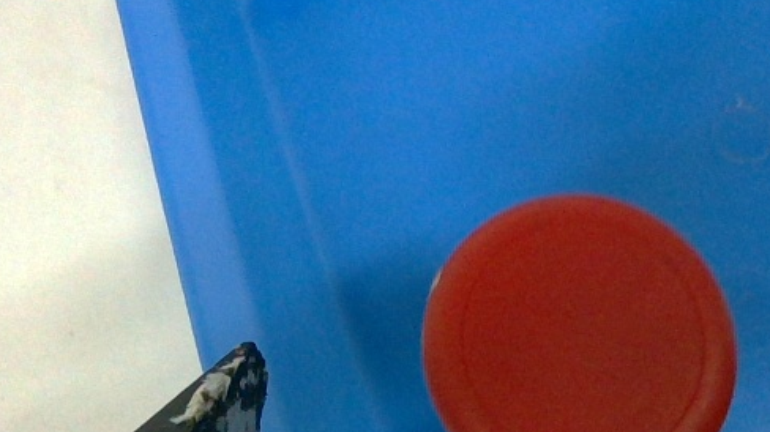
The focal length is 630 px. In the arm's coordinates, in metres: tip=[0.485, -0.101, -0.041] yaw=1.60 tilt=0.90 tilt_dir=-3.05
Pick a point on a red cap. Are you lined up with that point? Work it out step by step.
Red cap: at (578, 346)
Going straight down, the gripper lands at: (534, 356)
Offset right in the image ≈ 0.006 m
Offset up in the image ≈ -0.002 m
Image right, in the arm's axes = (cos(yaw), sin(yaw)) = (cos(1.60), sin(1.60)) = (-0.029, 1.000)
Image up, in the arm's axes = (-sin(yaw), cos(yaw)) = (-1.000, -0.029)
Move = offset right · image right + offset up · image up = 0.006 · (-0.029, 1.000) + (-0.002) · (-1.000, -0.029) = (0.002, 0.006) m
New position = tip + move = (0.485, -0.101) + (0.002, 0.006) = (0.487, -0.095) m
Length of the move = √(0.002² + 0.006²) = 0.006 m
Lined up (within 0.02 m)? 0.006 < 0.02, so yes
